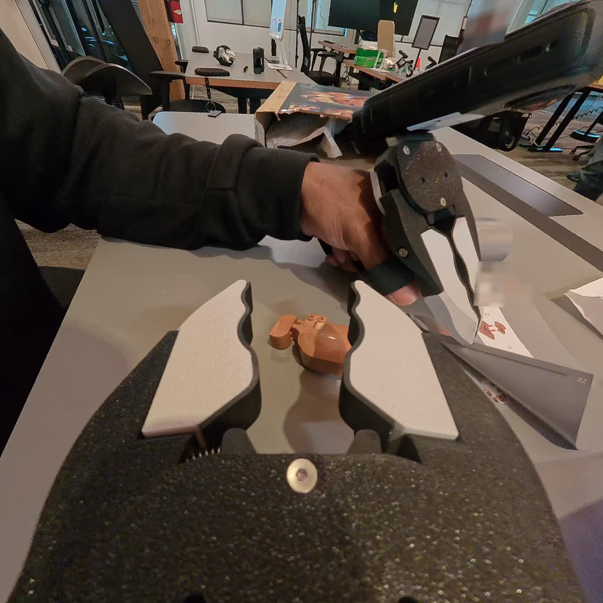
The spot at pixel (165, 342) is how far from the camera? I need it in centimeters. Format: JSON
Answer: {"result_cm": 8.5}
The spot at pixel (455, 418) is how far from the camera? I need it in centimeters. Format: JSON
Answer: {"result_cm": 6.5}
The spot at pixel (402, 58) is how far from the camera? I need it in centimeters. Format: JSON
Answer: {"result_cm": 278.2}
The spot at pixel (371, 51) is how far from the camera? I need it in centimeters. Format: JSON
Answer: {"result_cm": 289.0}
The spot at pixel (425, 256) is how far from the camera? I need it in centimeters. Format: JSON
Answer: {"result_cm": 16.0}
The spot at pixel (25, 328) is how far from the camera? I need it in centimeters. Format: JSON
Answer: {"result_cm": 18.5}
